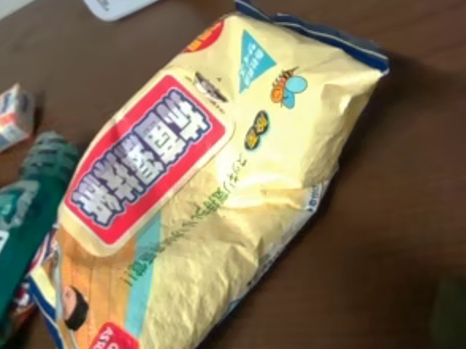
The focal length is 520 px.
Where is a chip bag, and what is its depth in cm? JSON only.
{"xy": [205, 172], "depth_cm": 24.9}
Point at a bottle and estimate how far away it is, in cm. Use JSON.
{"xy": [18, 218], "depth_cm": 30.5}
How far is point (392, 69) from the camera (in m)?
0.269
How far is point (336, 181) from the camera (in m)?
0.246
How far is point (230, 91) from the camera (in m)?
0.252
